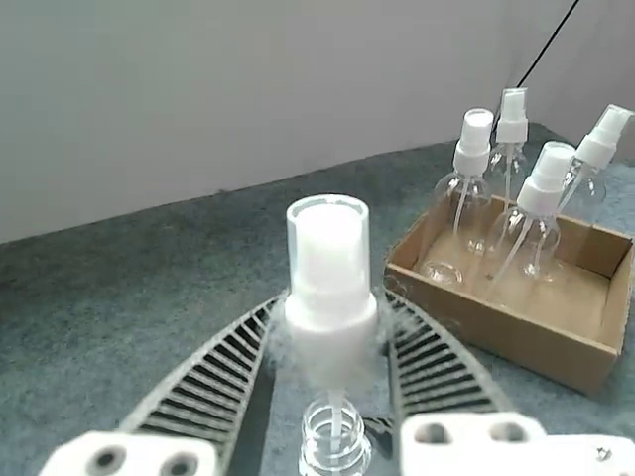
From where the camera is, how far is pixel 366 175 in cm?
52.9

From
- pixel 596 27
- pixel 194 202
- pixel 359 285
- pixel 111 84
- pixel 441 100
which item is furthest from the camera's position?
pixel 596 27

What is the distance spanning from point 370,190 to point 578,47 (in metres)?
0.422

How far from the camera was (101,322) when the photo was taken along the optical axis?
0.326m

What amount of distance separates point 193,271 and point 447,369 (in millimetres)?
311

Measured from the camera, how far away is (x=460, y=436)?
0.075 metres

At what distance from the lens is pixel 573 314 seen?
1.139 ft

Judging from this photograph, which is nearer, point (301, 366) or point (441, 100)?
point (301, 366)

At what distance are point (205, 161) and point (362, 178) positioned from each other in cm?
18.0

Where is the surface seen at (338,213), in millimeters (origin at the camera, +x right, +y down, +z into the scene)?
(4, -5, 92)

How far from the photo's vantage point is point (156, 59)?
1.259 ft

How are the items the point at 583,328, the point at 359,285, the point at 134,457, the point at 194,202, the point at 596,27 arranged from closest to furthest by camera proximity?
the point at 134,457
the point at 359,285
the point at 583,328
the point at 194,202
the point at 596,27

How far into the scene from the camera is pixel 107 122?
0.391 meters

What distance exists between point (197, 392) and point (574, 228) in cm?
38.1

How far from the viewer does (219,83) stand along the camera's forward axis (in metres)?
0.421

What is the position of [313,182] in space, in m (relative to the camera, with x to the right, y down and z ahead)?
(-0.005, -0.063, 0.508)

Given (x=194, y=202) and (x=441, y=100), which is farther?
(x=441, y=100)

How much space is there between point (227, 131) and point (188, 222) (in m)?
0.100

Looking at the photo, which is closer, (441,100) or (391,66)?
(391,66)

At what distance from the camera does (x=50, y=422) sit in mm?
261

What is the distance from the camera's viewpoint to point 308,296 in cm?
9.9

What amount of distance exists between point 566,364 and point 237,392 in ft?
0.855

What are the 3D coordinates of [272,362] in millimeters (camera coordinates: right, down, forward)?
(-11, 29, 106)
